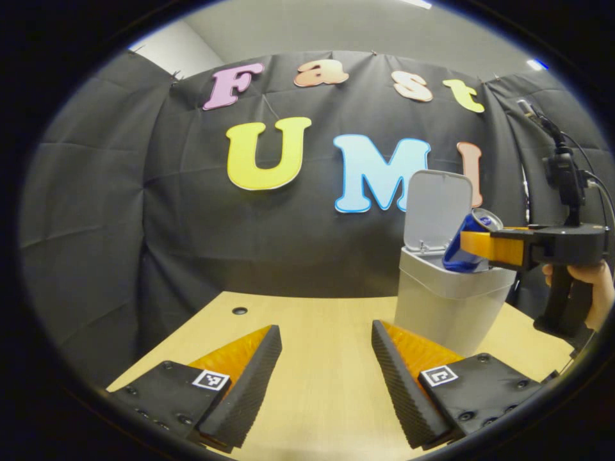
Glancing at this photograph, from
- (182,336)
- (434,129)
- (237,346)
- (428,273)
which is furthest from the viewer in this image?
(434,129)

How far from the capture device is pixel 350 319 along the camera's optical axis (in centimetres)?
61.6

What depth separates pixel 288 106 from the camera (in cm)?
71.6

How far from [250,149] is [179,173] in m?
0.365

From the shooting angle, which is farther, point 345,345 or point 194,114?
point 194,114

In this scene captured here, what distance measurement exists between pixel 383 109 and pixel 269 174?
0.577m

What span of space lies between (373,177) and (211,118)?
0.790 m

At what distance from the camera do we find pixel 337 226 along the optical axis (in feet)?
2.473

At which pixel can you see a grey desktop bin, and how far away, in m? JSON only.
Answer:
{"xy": [451, 301], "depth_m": 0.247}

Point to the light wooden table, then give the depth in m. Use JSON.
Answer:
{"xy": [310, 320], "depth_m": 0.621}

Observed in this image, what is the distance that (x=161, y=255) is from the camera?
0.831 metres

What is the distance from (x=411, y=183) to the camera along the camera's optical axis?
42.4 centimetres

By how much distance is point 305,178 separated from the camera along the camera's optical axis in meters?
0.744

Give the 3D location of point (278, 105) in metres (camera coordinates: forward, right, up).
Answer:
(0.718, -0.133, 0.603)

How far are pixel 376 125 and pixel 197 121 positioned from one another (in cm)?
81.2

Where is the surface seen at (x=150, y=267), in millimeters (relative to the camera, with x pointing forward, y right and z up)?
(845, -850, -216)

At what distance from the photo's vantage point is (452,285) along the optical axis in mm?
246

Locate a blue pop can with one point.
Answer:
(455, 253)

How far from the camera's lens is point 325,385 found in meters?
0.321

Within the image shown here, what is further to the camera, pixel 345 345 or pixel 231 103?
pixel 231 103
